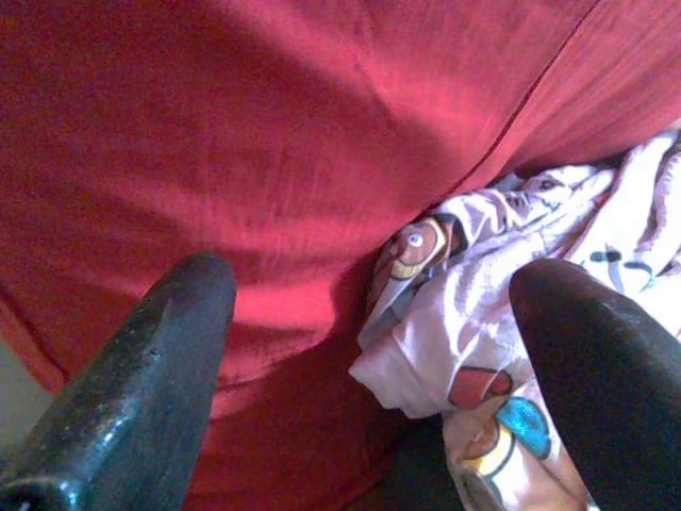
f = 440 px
Compared with the spot at column 613, row 44, is the spot at column 57, row 85 closer to the camera? Answer yes or no.
=> yes
Is the spot at column 55, row 350 or is the spot at column 498, row 306 the farther one from the camera?
=> the spot at column 498, row 306
Estimate depth: the spot at column 38, row 350. Measure in centimetres. No need to be exact. Spell it out.
=> twenty-one centimetres
